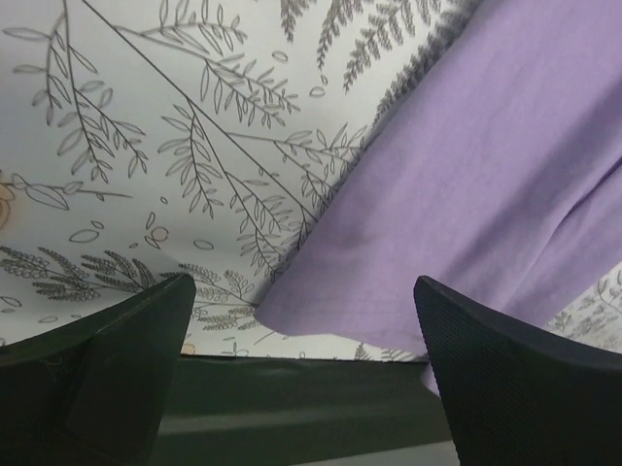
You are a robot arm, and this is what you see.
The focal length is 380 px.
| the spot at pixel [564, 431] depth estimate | 6 centimetres |
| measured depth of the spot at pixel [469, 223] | 19 centimetres |
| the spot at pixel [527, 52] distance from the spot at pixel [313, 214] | 10 centimetres |
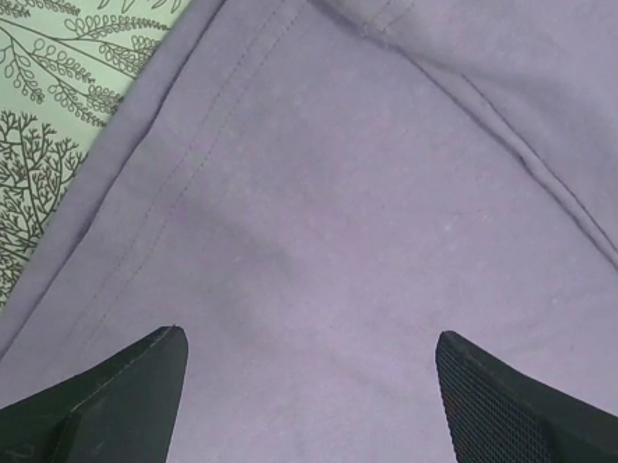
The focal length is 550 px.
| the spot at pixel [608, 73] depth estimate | 24 centimetres |
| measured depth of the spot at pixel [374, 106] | 20 centimetres |
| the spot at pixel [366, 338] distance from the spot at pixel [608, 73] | 16 centimetres |
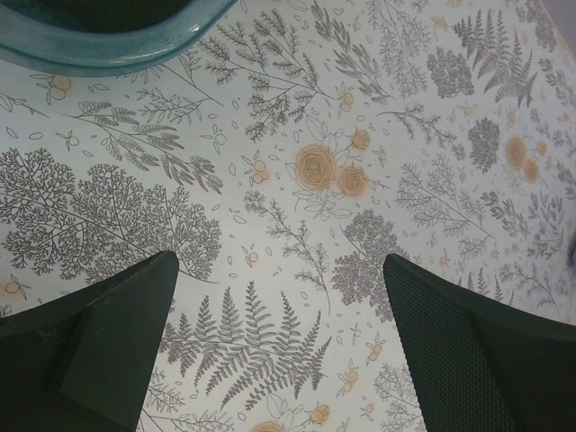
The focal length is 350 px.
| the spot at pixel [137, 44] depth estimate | 16 centimetres |
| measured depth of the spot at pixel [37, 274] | 22 centimetres |
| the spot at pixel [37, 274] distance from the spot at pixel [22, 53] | 13 centimetres |
